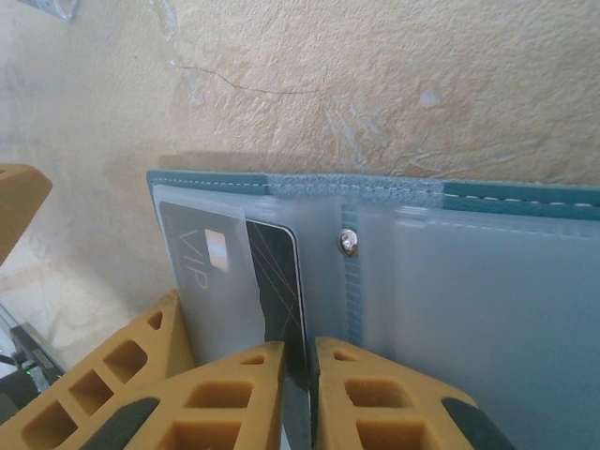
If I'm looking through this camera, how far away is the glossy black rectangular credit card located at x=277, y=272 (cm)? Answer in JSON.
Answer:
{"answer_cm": 9.3}
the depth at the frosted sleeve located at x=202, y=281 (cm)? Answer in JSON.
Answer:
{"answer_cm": 12.0}
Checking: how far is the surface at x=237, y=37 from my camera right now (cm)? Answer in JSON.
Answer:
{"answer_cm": 9.2}
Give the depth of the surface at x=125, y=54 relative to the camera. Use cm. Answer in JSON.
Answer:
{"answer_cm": 12.6}
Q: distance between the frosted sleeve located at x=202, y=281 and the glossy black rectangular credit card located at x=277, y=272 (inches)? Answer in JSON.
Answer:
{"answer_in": 1.5}
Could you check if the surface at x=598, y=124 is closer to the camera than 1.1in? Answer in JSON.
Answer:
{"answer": false}
